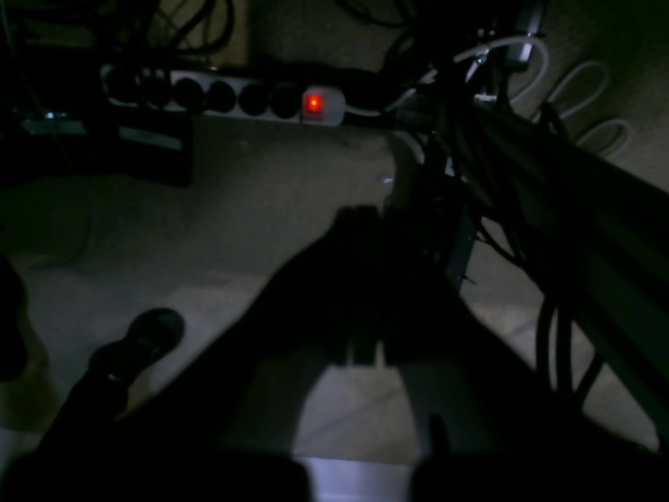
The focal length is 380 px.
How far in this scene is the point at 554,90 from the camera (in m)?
0.581

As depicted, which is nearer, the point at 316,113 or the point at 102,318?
the point at 316,113

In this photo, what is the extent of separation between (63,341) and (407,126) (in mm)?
880

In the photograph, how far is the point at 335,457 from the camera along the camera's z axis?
103.9cm

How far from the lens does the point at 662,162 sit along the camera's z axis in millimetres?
624

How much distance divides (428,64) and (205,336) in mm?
700

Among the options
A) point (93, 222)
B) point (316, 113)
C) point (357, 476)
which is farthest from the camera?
point (357, 476)

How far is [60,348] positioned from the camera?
89.7 cm

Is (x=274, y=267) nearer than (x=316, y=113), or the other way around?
(x=316, y=113)

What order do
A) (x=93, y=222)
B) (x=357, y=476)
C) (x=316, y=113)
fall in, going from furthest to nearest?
(x=357, y=476) > (x=93, y=222) > (x=316, y=113)

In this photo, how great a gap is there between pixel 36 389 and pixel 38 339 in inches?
7.19

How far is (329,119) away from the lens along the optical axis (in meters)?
0.520

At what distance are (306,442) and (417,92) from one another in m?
0.895

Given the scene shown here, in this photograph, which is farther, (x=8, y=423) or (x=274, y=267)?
(x=8, y=423)

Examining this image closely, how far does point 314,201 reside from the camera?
689mm

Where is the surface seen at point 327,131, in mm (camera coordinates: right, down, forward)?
(-10, -197, 629)

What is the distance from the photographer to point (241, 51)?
0.575 metres

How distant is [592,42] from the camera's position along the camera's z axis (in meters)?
0.546

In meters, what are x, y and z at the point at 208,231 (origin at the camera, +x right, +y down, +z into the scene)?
(-0.236, -0.037, 0.730)

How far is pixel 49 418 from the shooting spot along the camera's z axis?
102.6 cm

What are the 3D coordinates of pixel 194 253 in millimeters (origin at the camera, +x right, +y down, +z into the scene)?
(-270, 5, 756)

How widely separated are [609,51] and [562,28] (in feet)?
0.282

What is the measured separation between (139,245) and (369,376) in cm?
56.1
